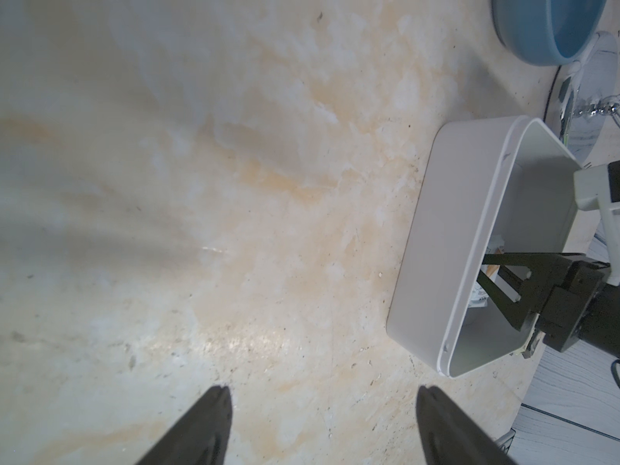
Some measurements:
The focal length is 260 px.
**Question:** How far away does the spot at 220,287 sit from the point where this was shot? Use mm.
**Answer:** 140 millimeters

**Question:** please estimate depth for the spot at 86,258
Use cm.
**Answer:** 10.6 centimeters

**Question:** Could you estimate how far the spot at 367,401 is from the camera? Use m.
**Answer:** 0.243 meters

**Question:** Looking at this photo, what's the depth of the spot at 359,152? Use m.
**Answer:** 0.168 meters

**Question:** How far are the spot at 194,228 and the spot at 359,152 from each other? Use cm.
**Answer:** 10.8 centimeters

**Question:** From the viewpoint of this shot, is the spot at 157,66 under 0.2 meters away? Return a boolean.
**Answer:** True

